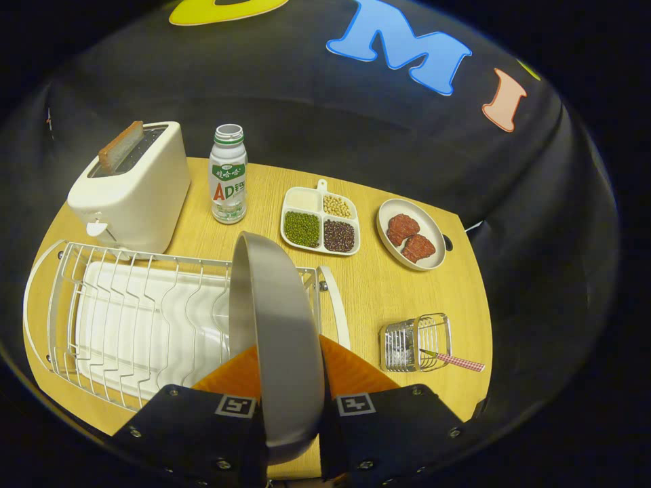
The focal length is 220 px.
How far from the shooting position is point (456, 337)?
40.3 cm

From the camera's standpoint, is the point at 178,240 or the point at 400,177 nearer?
the point at 178,240

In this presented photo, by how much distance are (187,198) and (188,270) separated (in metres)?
0.178

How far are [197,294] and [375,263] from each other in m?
0.331

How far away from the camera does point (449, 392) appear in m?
0.313

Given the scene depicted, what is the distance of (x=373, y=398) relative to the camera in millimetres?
62

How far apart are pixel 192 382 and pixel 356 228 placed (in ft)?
1.409

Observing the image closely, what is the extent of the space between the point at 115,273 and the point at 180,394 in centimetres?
33.2

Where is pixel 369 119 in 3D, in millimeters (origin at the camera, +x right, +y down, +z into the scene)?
(121, -356, 467)

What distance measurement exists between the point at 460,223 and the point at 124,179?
88.5 cm

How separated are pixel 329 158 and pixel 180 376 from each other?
2.100 ft

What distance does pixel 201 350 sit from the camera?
23.5 cm

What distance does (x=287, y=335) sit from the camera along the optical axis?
81mm

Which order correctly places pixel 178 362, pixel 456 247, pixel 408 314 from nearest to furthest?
pixel 178 362 → pixel 408 314 → pixel 456 247

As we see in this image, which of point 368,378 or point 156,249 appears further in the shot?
point 156,249

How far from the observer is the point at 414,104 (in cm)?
41.9

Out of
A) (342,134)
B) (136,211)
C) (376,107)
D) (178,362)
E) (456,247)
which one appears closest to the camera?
(136,211)

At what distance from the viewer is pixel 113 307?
0.207 metres

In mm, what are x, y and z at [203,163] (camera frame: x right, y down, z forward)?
(-282, -225, 440)

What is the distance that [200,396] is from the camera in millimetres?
53

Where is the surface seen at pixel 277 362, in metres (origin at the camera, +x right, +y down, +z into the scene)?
(-0.017, 0.050, 0.070)

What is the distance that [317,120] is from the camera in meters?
0.458

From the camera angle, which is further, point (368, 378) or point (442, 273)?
point (442, 273)
